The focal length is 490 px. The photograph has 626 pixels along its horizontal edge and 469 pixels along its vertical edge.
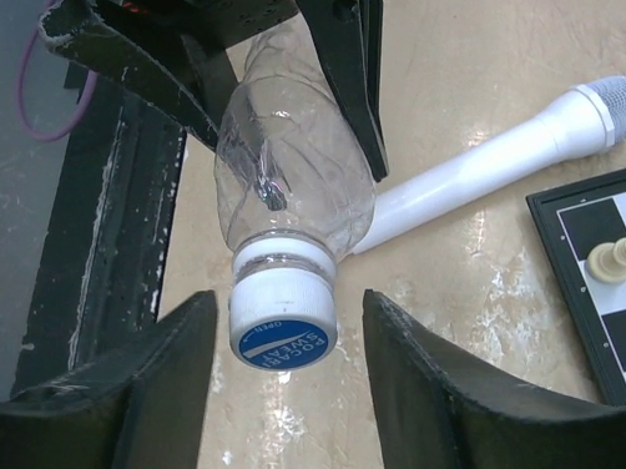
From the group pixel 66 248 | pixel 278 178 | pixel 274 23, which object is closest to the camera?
pixel 278 178

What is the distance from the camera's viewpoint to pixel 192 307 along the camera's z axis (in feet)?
0.409

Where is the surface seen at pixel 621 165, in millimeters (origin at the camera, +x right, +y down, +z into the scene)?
(215, -48, 349)

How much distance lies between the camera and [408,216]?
340 mm

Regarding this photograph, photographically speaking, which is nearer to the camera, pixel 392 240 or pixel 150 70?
pixel 150 70

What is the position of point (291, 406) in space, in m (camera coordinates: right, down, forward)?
(-0.016, 0.122, 0.345)

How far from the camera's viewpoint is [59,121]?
0.437 m

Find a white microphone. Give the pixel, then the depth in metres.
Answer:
[508, 155], 0.331 metres

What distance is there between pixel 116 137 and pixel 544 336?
0.371 m

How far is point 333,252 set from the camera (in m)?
0.155

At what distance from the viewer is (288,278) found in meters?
0.130

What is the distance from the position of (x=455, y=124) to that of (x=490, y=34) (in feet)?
0.269

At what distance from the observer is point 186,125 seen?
0.609 feet

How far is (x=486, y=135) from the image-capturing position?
0.373 metres

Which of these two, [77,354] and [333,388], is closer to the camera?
[333,388]

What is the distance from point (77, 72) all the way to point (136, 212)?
0.157 m

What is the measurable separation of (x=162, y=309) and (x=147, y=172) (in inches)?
4.63

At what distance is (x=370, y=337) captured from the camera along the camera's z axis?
132 mm
